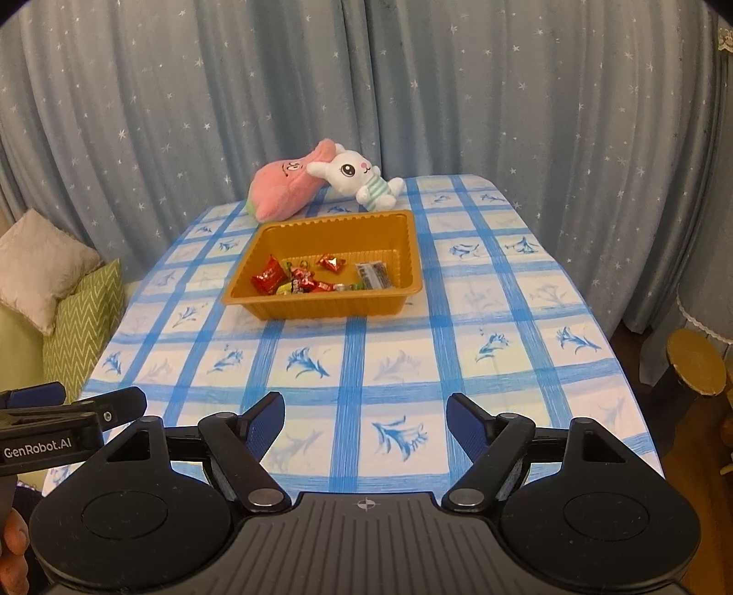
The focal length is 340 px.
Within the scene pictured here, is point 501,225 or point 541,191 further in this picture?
point 541,191

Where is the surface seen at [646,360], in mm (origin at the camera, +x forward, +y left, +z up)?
(1091, -1202, -188)

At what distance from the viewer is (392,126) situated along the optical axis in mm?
795

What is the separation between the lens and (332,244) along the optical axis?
588 millimetres

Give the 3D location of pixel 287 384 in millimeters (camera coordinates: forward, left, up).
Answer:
(406, 95, -83)

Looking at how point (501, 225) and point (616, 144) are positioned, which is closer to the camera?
point (501, 225)

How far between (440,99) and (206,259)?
0.71m

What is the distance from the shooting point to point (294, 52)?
0.70m

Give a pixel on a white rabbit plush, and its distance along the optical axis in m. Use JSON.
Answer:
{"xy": [358, 176], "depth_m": 0.635}

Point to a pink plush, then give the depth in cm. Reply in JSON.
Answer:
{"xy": [287, 185], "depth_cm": 66.7}

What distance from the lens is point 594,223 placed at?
983mm

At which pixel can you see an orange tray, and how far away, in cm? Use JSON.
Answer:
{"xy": [412, 249], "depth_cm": 47.3}

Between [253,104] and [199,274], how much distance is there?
509mm

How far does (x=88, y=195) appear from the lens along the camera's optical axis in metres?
0.87

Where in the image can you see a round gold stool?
(696,361)

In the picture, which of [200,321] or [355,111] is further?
[355,111]

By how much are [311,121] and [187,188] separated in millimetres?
435

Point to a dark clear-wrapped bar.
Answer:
[374, 275]

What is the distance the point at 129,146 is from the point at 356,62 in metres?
0.72

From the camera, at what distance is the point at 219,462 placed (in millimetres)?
66

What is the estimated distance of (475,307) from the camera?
46.3cm

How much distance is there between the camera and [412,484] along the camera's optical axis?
11.59 inches
